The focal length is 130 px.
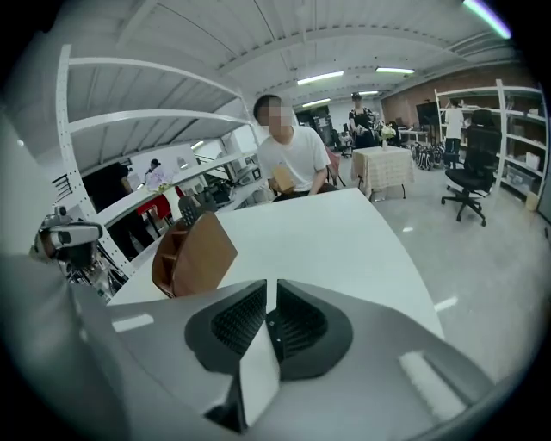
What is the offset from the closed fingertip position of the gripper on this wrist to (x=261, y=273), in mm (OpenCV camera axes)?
(-15, 51, 121)

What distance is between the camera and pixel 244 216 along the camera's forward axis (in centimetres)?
47.6

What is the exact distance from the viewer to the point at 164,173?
407 mm

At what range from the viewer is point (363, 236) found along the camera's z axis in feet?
0.720

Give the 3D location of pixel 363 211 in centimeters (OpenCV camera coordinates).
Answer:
(21.9, -1.3, 28.0)

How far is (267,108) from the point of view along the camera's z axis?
61.7 centimetres

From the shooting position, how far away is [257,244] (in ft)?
1.007

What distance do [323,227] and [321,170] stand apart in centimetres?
73.7

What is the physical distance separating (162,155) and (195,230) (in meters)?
4.905

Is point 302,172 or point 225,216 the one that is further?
point 302,172

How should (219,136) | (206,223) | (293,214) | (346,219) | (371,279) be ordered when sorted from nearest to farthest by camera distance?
1. (371,279)
2. (206,223)
3. (346,219)
4. (293,214)
5. (219,136)

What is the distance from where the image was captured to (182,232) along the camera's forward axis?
8.88 inches

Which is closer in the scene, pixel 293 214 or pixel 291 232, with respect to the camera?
pixel 291 232

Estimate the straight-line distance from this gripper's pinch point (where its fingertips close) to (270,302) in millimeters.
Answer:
101

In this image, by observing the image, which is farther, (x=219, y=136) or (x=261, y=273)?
(x=219, y=136)

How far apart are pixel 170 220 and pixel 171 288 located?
2.730m

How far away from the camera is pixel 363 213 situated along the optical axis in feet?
0.903

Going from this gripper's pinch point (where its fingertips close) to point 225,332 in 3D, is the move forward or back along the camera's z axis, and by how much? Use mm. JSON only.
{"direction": "back", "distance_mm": 45}

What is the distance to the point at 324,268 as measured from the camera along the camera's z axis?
19.6 cm

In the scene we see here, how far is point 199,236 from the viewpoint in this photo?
20.4cm

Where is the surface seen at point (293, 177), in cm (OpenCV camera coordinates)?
(14.9, -30.2, 95.9)

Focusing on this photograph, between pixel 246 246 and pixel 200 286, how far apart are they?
14.3 centimetres

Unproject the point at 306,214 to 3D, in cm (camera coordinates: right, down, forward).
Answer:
(9.0, -0.5, 35.4)

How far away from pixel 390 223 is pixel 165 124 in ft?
7.385

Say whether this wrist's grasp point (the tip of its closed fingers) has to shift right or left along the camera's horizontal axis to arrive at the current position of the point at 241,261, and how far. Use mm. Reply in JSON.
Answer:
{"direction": "left", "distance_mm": 62}

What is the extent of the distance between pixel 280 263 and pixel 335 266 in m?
0.098

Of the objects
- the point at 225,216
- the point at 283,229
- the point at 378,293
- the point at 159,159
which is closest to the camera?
the point at 378,293
